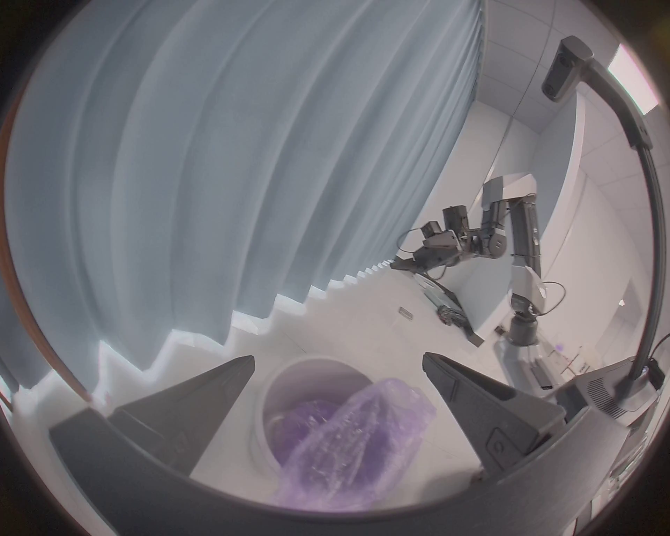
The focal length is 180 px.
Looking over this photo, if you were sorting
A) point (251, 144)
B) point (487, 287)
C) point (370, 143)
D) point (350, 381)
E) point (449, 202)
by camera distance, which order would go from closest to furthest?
point (251, 144)
point (350, 381)
point (370, 143)
point (487, 287)
point (449, 202)

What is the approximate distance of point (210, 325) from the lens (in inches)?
14.20

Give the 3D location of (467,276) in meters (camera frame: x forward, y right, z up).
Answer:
(2.035, 1.731, -0.098)

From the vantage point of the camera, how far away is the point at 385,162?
676 mm

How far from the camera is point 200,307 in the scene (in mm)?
333

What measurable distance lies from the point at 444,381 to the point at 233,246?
1.106 ft

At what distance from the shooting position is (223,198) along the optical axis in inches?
10.14

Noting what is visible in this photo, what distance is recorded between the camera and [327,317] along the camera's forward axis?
31.76 inches

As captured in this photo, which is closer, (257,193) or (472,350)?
(257,193)

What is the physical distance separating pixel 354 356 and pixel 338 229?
1.586 feet

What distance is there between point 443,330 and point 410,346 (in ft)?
1.872

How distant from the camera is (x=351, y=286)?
119.4 centimetres

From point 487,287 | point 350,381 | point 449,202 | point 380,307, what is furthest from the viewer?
point 449,202

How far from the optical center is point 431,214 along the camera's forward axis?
81.62 inches

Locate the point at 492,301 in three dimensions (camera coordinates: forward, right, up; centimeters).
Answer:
(125.3, 137.3, -28.8)

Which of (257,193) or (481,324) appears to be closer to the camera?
(257,193)

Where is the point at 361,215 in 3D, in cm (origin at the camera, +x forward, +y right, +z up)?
(76.8, 11.5, 23.4)

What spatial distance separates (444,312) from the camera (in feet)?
4.729

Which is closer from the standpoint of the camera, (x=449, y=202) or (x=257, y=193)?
(x=257, y=193)

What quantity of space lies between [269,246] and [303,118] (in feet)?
1.044

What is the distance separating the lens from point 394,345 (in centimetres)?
82.9

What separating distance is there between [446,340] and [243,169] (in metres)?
1.445

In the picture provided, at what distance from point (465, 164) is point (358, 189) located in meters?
2.209
